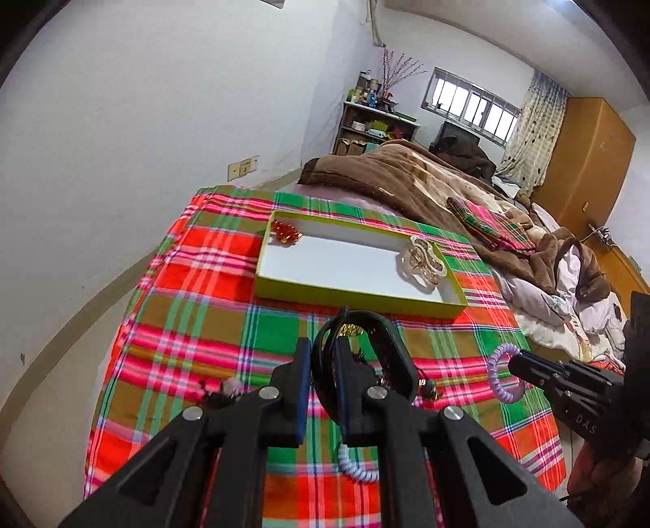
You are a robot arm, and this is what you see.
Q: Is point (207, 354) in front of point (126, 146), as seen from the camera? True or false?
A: True.
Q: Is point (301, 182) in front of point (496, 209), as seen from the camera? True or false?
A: True.
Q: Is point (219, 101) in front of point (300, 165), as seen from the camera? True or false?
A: True.
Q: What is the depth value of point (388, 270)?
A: 362 mm.
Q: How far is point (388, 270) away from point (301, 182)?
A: 366 mm.
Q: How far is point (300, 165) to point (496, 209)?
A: 1415 mm.
